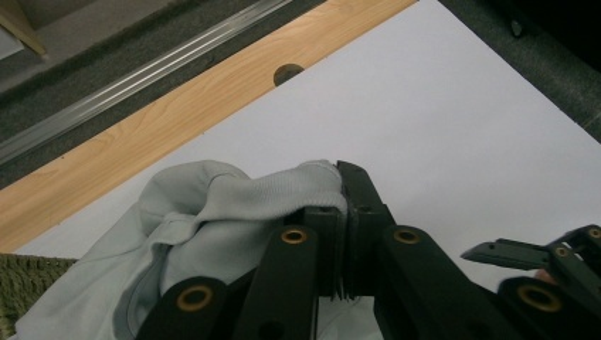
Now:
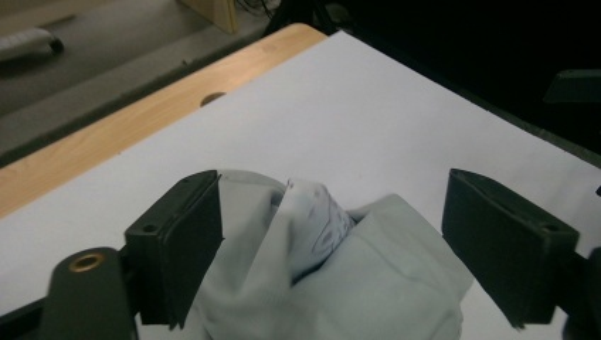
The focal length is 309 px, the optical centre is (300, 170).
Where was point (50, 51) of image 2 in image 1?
out of view
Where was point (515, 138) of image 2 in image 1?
[597, 159]
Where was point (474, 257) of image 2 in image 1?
on the gripper
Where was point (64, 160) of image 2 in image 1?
[152, 129]
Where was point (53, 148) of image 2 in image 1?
[140, 114]
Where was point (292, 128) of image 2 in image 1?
[367, 122]
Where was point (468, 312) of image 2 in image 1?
hidden
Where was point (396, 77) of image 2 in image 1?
[483, 67]
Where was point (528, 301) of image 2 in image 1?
on the gripper
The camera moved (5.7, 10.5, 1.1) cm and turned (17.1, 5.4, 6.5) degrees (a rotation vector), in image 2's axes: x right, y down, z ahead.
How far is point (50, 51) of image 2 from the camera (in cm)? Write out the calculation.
In image 1: out of view, so can't triangulate
Estimated depth ≈ 149.9 cm
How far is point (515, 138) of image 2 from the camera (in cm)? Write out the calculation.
In image 1: (597, 159)
Lens distortion: small
Corrected for the turn = (597, 159) rotated by (-17.1, -5.4, -6.5) degrees = (552, 219)
Parallax in y = 219 - 138 = 81 px
Pixels from centre = 219 - 170 = 49 px
Depth = (focal length · move down - pixels from centre · move ahead) / parallax = (309 · 10.5 - 49 · 1.1) / 81 = (3244.5 - 53.9) / 81 = 3190.6 / 81 = 39.4 cm
